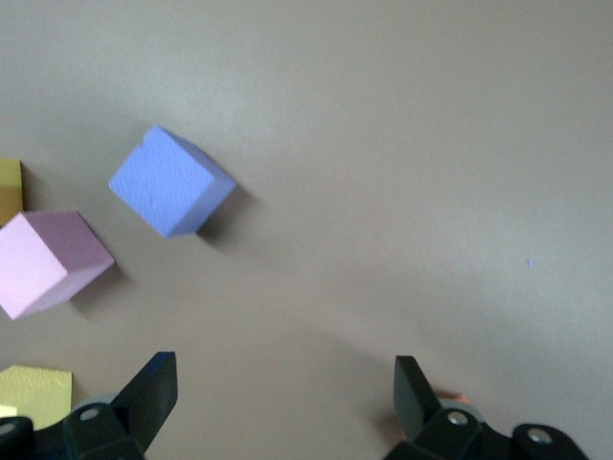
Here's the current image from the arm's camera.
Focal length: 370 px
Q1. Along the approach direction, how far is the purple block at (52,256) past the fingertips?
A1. About 0.119 m.

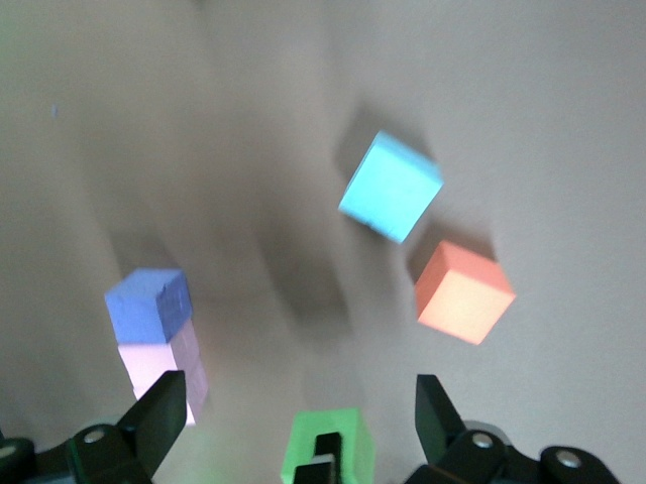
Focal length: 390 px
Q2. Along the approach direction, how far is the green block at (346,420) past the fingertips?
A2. About 0.111 m.

